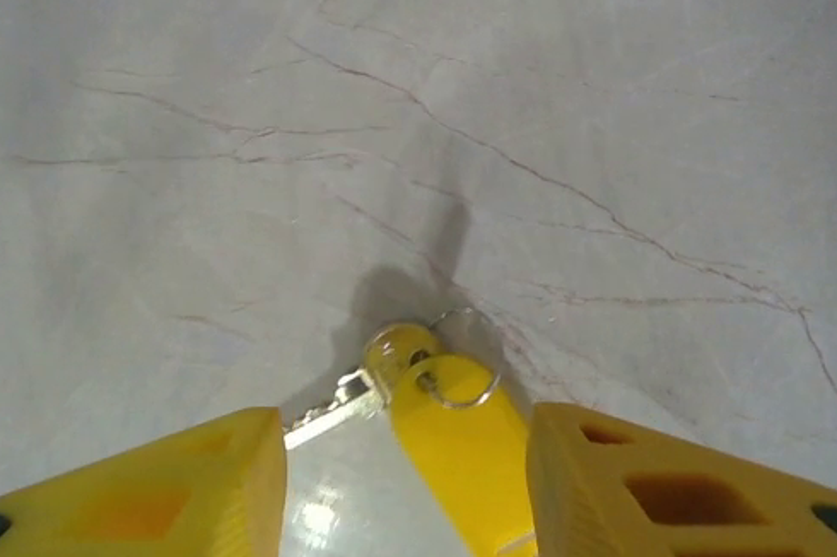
Say whether the arm needs to shift left or right to align with the yellow-headed key seen at x=462, y=462.
right
How far should I advance the hand so its fingertips are level with the yellow-headed key seen at x=462, y=462? Measure in centimetres.
approx. 1.8cm
